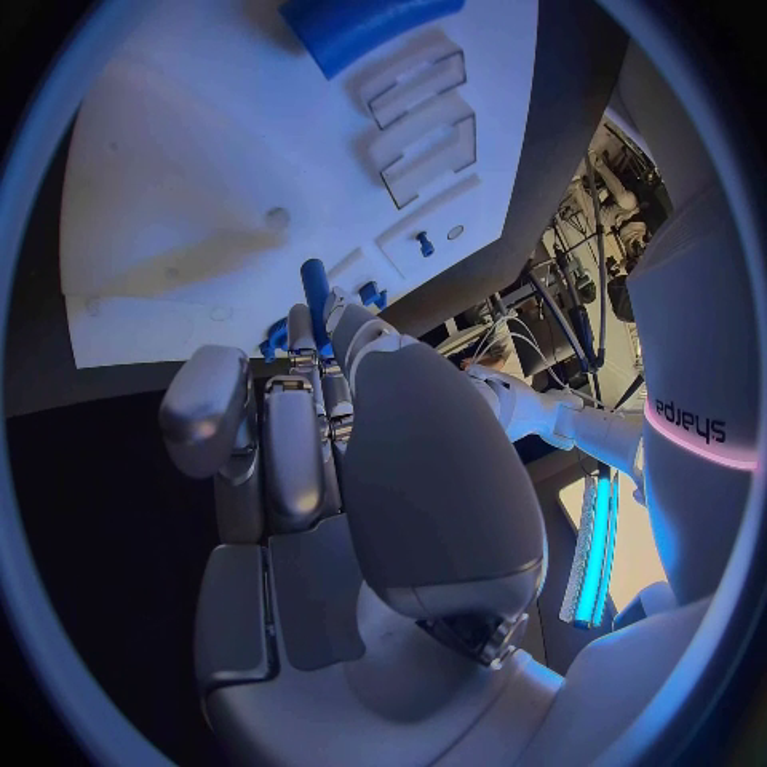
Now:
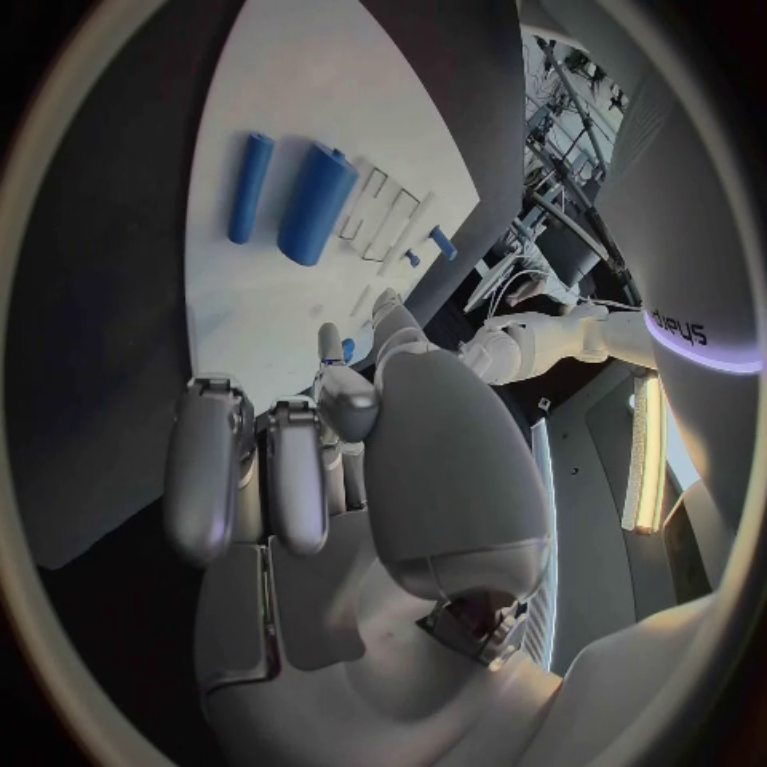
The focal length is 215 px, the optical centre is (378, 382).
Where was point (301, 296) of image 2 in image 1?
[269, 177]
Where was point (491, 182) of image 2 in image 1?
[517, 225]
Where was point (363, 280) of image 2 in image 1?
[359, 232]
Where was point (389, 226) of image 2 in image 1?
[435, 156]
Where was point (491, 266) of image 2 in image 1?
[460, 328]
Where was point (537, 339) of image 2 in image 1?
[517, 403]
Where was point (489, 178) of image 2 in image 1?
[519, 218]
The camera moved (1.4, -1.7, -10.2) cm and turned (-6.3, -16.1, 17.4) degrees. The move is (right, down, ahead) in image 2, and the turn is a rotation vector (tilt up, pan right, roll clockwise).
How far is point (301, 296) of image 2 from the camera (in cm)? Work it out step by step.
Same point in image 1: (269, 177)
Lens distortion: too large to triangulate
Estimated depth ≈ 20.5 cm
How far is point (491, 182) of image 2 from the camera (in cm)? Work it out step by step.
Same point in image 1: (517, 225)
Lens distortion: too large to triangulate
Estimated depth ≈ 28.1 cm
